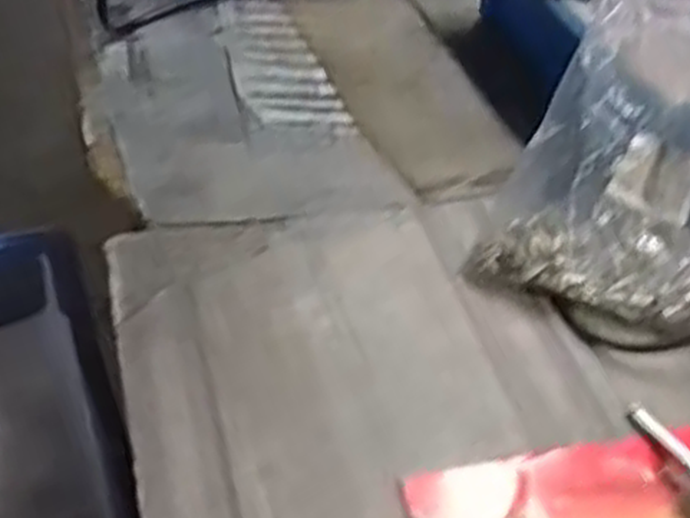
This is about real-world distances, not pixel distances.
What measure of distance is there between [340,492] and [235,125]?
269mm

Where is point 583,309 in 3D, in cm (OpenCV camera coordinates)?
(12.5, 2.6, 49.9)

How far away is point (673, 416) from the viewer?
461mm

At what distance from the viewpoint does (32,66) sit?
5.717 ft

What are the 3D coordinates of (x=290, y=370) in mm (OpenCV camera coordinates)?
(-26, 53, 461)

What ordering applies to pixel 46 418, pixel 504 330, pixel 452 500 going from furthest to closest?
1. pixel 46 418
2. pixel 504 330
3. pixel 452 500

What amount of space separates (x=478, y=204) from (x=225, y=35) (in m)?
0.248

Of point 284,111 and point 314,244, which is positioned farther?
point 284,111

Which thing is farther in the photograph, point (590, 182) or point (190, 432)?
point (590, 182)

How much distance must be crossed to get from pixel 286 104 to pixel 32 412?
0.832 ft

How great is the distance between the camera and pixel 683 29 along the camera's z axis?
0.515m

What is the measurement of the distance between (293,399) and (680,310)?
0.209 meters

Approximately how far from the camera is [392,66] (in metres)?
0.679

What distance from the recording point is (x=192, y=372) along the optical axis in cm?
45.9

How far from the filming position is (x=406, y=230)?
54.6 cm

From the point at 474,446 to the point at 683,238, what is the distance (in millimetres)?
170

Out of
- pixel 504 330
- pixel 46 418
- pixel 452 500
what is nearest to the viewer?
pixel 452 500

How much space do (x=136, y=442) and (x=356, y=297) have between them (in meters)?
0.136

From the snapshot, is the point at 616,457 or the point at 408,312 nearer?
the point at 616,457

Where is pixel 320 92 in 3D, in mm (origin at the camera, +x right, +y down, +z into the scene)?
(-16, -113, 647)

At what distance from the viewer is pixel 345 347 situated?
1.553 ft

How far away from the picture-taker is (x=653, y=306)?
49.9 centimetres

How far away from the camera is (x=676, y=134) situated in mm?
512
